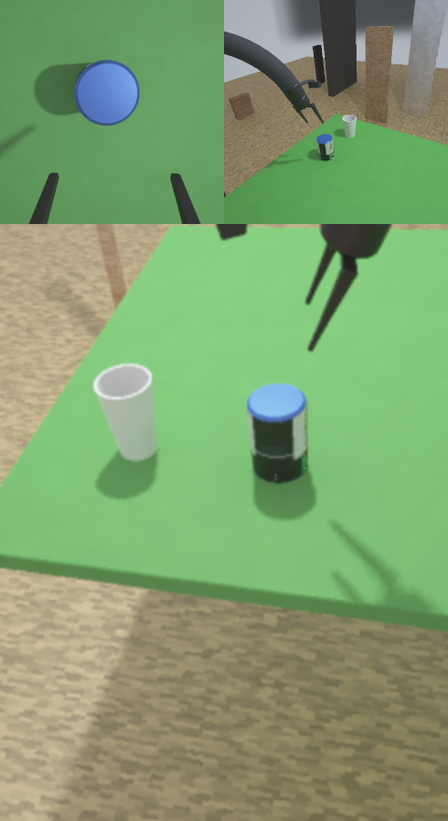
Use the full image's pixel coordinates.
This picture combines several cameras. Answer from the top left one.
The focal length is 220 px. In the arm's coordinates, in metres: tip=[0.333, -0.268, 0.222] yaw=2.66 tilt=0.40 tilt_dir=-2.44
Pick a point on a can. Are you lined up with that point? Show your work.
Can: pixel (106, 92)
Where the gripper would land: (93, 111)
Offset right in the image ≈ 0.008 m
Offset up in the image ≈ 0.043 m
Image right, in the arm's axes = (cos(yaw), sin(yaw)) = (cos(2.66), sin(2.66)) = (-0.886, 0.463)
Image up, in the arm's axes = (-sin(yaw), cos(yaw)) = (-0.463, -0.886)
Move = offset right × image right + offset up × image up = 0.008 × (-0.886, 0.463) + 0.043 × (-0.463, -0.886) = (-0.027, -0.034) m
Target = tip + move = (0.333, -0.268) + (-0.027, -0.034) = (0.306, -0.302) m
Length of the move = √((-0.027)² + (-0.034)²) = 0.043 m
Lined up (within 0.02 m)? 0.043 ≥ 0.02, so no
